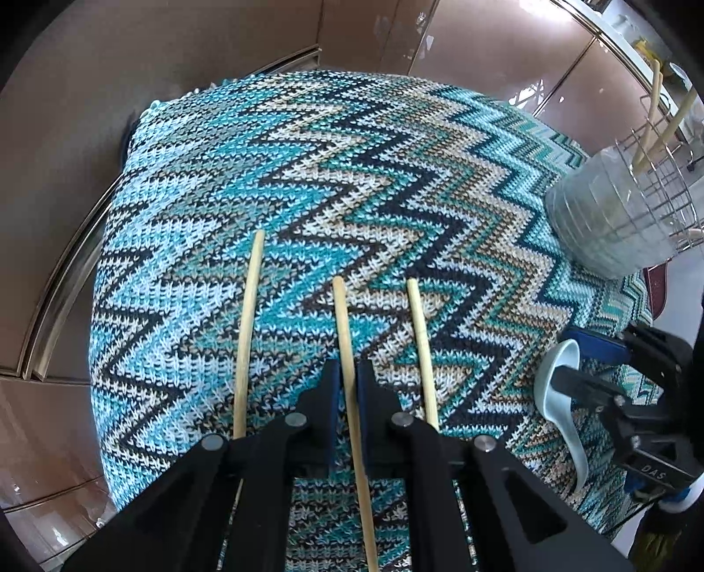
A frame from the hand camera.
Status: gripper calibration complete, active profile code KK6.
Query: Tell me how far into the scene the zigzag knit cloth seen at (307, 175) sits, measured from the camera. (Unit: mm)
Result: about 146 mm
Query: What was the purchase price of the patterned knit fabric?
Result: The photo cannot show that.
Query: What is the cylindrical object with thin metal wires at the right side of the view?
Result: A wire-framed container
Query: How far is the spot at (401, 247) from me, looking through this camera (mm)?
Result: about 142 mm
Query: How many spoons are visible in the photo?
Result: There is one spoon visible.
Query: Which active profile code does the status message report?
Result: Profile code KK6
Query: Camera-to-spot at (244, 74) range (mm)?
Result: about 211 mm
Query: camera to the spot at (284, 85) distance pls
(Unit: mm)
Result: about 167 mm
